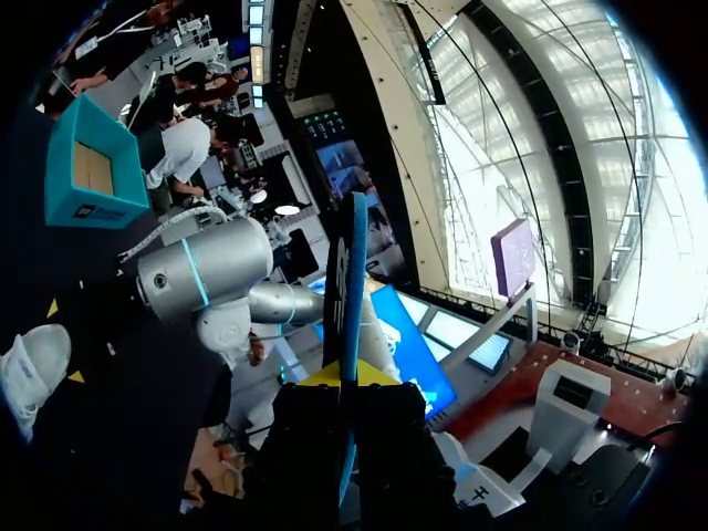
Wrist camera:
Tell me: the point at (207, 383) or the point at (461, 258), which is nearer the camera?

The point at (207, 383).

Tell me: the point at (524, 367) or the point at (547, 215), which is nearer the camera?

The point at (524, 367).

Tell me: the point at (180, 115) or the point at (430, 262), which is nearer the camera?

The point at (180, 115).

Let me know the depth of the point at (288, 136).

Roughly 6.63 meters.

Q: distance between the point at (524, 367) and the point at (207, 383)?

Roughly 2.85 meters.

